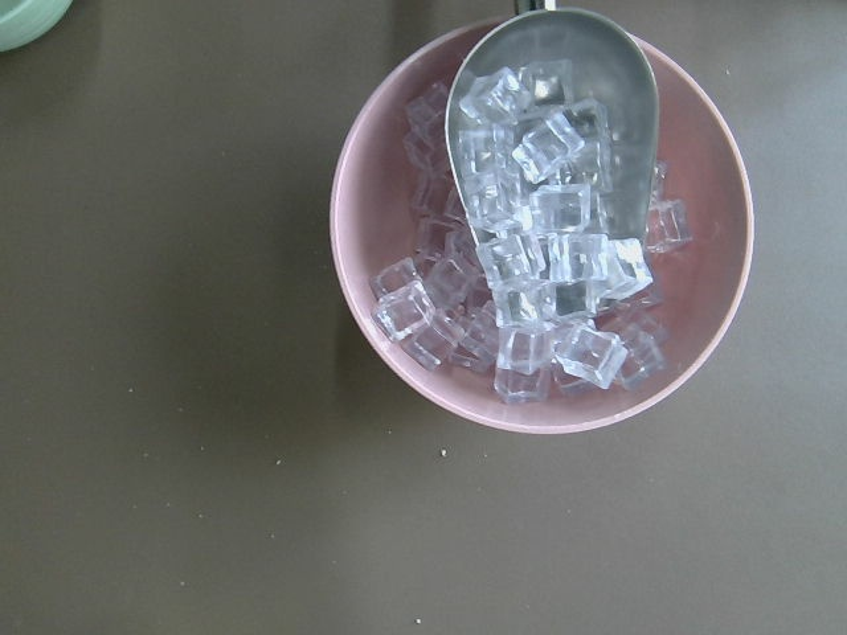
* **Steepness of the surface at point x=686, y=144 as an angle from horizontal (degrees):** 79
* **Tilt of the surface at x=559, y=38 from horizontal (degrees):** 39
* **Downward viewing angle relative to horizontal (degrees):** 85
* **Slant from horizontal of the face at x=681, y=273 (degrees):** 72
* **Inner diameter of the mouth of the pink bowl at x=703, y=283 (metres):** 0.190
